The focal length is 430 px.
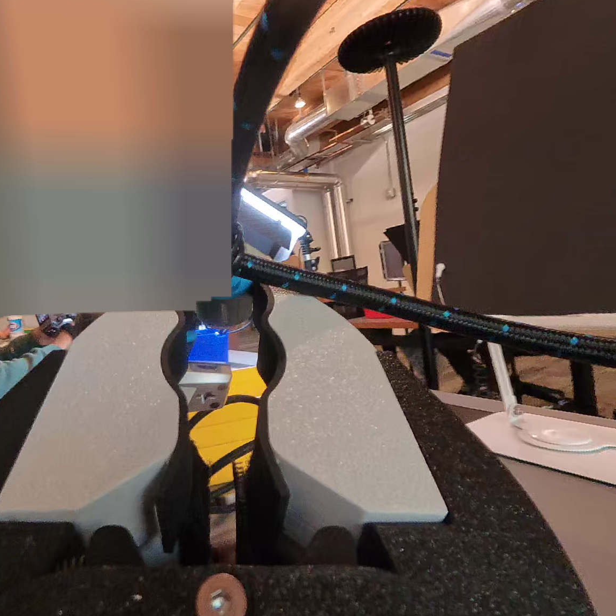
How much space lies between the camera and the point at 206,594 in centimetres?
5.0

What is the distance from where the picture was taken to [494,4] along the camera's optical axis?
10.541ft

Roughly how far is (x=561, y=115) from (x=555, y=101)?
2.4cm

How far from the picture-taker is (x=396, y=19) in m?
1.700

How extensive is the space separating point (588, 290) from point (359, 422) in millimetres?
542

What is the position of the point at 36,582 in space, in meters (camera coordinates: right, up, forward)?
(-0.033, -0.033, 0.047)

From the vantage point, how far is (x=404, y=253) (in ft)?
7.619

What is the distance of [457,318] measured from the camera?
111 mm

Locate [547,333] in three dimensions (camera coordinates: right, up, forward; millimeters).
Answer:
(51, -6, 108)

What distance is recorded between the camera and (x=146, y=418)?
74mm

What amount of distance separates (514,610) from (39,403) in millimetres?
78

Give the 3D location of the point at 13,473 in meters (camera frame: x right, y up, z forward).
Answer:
(-0.047, -0.026, 0.061)

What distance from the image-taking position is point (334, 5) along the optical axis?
12.866ft

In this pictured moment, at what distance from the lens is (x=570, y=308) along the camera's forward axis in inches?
21.62

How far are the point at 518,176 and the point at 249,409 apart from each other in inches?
18.07

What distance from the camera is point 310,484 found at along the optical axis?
0.227 ft
